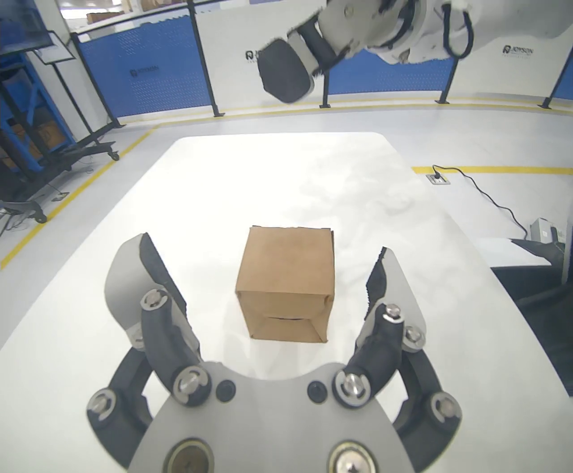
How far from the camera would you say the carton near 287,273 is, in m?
0.17m.
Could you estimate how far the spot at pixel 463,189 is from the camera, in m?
1.35m.
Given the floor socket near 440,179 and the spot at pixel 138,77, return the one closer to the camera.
The floor socket near 440,179.
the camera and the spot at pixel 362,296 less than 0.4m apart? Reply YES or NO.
YES.
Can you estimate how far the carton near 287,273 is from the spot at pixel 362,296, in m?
0.13m.
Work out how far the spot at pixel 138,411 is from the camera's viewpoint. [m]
0.06m.
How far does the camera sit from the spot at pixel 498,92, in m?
2.48m.
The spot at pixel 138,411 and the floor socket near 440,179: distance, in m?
1.89m.
